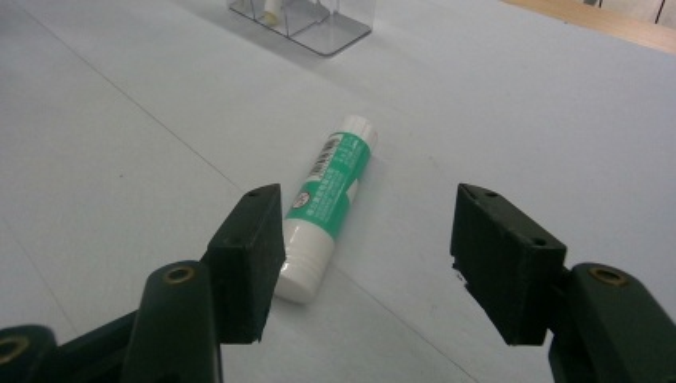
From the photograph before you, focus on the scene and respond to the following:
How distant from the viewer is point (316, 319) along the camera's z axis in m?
0.145

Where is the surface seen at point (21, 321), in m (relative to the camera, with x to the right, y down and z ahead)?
(-0.133, 0.055, 0.145)

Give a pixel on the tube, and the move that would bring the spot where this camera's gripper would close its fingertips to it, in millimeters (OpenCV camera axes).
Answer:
(329,205), offset (-12, 0, 39)

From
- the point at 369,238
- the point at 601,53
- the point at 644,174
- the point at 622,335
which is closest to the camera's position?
the point at 622,335

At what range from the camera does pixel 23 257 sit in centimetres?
16.3

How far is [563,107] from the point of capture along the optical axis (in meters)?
0.227

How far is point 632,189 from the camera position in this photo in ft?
0.614

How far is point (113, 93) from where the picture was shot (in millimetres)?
237

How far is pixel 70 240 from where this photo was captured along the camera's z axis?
16.9cm

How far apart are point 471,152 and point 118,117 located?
222 mm

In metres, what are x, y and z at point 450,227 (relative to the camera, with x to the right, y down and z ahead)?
(0.056, 0.018, 0.172)

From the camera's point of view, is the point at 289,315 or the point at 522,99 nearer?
the point at 289,315

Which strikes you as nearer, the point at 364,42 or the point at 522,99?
the point at 522,99

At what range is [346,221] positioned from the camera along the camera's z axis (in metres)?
0.175

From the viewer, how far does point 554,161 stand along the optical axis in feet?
0.652

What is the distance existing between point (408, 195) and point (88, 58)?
26.3cm

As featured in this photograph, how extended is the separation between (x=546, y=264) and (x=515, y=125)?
0.175 meters
